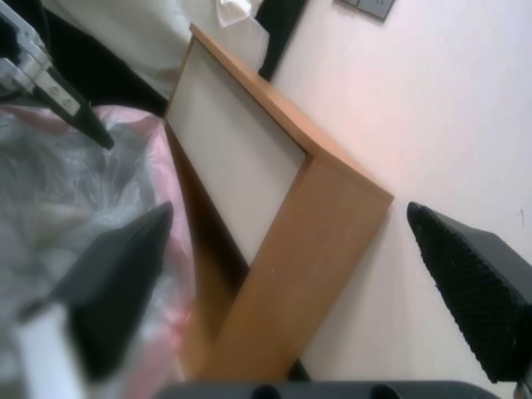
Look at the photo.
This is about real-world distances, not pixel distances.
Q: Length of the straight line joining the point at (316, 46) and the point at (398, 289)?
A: 516 millimetres
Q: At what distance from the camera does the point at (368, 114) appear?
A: 639 millimetres
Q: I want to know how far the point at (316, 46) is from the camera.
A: 746 millimetres
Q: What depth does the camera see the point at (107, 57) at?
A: 565 millimetres
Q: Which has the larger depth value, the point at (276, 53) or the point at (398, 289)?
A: The point at (276, 53)
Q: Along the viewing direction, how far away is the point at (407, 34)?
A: 592 millimetres
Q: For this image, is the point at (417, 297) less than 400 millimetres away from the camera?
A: No
